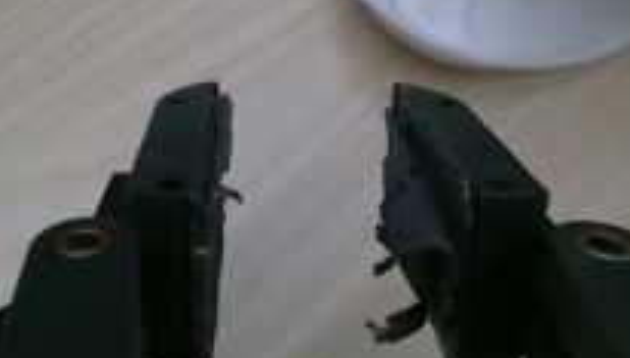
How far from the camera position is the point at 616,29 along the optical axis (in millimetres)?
183

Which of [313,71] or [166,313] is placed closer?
[166,313]

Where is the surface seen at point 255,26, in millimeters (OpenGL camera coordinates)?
(-17, 44, -187)

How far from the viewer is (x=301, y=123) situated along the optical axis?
17.3 centimetres

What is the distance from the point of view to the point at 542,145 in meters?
0.172

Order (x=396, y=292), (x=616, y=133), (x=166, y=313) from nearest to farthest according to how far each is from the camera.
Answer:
(x=166, y=313) < (x=396, y=292) < (x=616, y=133)

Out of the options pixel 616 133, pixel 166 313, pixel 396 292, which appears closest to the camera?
pixel 166 313

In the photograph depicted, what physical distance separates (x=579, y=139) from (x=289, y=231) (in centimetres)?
7.7

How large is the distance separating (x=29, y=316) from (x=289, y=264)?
9.8cm

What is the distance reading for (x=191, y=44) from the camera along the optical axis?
0.184m

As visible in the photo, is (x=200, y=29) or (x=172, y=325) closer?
(x=172, y=325)

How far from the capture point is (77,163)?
0.541 feet

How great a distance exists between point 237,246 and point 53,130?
5.9cm

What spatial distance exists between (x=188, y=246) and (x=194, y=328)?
0.033 feet

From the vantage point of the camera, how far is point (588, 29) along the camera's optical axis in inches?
7.13

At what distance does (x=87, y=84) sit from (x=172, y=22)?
0.031m

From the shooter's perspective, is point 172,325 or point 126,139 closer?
point 172,325

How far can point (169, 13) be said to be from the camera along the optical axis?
189 millimetres

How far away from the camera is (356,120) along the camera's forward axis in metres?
0.174

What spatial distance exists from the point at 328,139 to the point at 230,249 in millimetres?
38

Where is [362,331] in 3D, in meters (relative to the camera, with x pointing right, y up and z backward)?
(0.010, -0.033, -0.149)

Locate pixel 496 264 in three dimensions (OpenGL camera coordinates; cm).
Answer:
(1.8, -0.8, -7.0)

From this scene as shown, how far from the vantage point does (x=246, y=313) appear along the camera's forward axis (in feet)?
0.491
